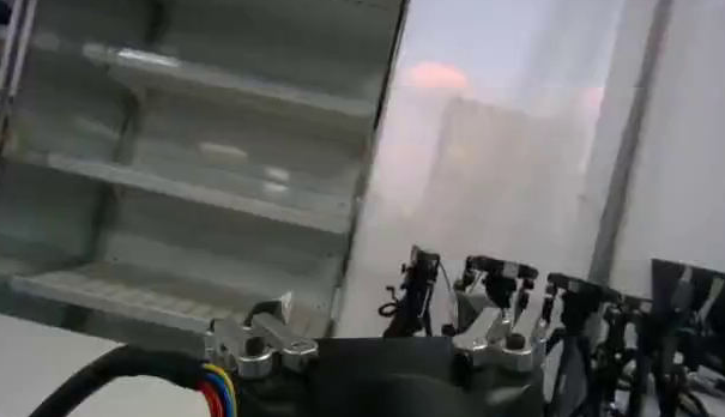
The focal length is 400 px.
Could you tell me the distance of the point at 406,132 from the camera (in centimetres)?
171.0

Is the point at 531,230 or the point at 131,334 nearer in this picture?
the point at 131,334

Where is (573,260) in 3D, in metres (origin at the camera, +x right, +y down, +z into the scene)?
(0.926, 0.229, 1.728)

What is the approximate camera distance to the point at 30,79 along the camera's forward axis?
1.061 m

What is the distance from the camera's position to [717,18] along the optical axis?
69.20 inches

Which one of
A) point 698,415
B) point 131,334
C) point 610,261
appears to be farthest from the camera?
point 610,261

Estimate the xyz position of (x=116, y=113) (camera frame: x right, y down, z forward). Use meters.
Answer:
(-0.886, -0.342, 1.430)

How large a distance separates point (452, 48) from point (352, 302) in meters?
1.165

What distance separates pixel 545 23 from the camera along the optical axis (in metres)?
1.749

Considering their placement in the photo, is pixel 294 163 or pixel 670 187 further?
pixel 670 187

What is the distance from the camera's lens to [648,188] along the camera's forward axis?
173.5 centimetres

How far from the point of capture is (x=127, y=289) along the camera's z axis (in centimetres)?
123.1

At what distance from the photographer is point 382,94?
3.372ft

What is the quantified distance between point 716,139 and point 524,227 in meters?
0.935

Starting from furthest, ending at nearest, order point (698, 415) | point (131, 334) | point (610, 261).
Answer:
point (610, 261) > point (131, 334) > point (698, 415)

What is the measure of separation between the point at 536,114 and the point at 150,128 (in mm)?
1584

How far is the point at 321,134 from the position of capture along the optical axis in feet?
4.926

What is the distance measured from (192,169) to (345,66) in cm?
70.3

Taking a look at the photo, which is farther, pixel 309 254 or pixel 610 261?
pixel 610 261

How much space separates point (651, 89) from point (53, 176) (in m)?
2.305

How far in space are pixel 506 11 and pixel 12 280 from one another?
6.712 feet

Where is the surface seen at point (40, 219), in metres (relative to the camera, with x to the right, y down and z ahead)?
(-0.978, 0.035, 1.191)

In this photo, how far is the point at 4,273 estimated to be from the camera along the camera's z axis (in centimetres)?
110.0
